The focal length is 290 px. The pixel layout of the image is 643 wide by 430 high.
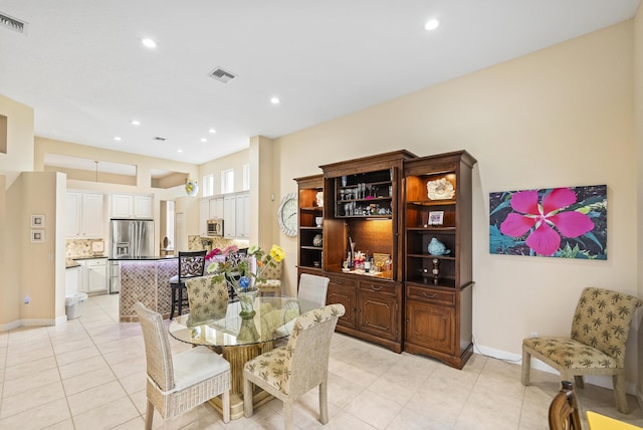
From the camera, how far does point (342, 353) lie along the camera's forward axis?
11.6ft

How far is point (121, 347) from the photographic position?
371 centimetres

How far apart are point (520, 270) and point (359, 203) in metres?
2.15

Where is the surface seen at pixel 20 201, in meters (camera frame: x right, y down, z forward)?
(-4.75, -0.21, 4.52)

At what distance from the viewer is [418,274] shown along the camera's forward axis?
3.76m

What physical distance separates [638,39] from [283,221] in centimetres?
513

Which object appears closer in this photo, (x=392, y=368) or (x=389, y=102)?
(x=392, y=368)

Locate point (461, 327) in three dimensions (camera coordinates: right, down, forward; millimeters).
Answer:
(1529, 1222, 3127)

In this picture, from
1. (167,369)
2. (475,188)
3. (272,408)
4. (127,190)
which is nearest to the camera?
(167,369)

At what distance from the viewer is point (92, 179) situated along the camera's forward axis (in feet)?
27.5

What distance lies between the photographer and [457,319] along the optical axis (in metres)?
3.08

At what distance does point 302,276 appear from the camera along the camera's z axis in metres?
3.49

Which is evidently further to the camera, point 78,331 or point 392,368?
point 78,331

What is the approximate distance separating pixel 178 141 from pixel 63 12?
3875 millimetres

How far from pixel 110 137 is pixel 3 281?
3.16 m

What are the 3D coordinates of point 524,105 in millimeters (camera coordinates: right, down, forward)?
(2256, -1209, 3178)

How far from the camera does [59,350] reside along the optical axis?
11.9 ft

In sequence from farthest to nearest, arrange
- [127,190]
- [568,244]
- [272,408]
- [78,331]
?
[127,190] > [78,331] > [568,244] > [272,408]

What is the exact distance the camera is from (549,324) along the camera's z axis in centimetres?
302

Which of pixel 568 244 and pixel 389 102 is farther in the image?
pixel 389 102

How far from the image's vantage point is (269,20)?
2662mm

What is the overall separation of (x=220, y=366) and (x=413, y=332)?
7.34 ft

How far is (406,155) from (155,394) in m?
3.39
